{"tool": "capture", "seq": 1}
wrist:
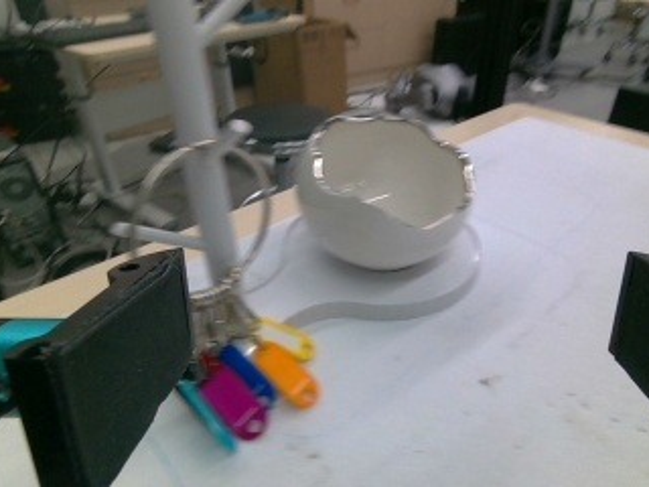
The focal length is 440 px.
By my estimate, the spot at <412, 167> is 372 millimetres from the camera.
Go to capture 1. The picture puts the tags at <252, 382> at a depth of 253 millimetres.
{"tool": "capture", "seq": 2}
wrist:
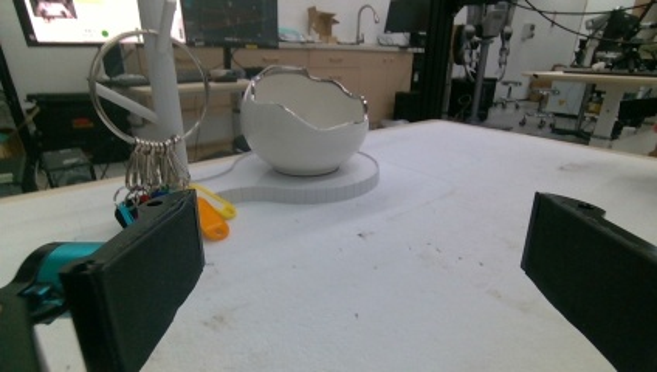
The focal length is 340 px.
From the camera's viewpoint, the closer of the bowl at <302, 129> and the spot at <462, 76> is the bowl at <302, 129>.
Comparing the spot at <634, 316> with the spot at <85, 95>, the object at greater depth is the spot at <85, 95>.
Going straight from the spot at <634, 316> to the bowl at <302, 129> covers 271 millimetres.
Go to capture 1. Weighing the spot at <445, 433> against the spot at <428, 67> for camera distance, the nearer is the spot at <445, 433>.
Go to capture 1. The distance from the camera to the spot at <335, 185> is 361 millimetres.
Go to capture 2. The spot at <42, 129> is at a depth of 2082 millimetres.
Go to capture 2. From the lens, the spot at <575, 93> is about 4157 millimetres away.
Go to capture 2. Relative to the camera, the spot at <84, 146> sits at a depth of 2214 millimetres.
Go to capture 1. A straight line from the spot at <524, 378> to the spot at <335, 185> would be 199 millimetres long.
